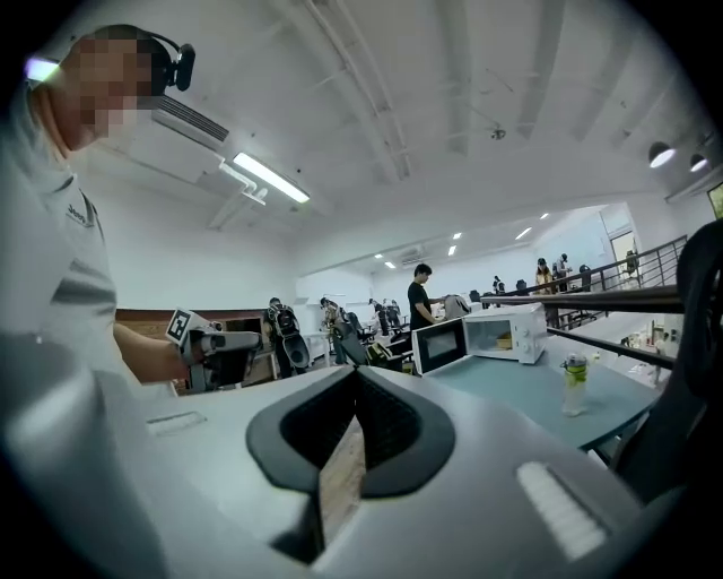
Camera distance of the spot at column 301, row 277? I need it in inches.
174.3
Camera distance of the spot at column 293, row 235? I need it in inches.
174.8
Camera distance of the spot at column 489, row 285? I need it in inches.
216.3
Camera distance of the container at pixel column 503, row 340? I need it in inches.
33.7
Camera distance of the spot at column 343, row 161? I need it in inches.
105.7
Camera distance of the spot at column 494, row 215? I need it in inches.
102.0
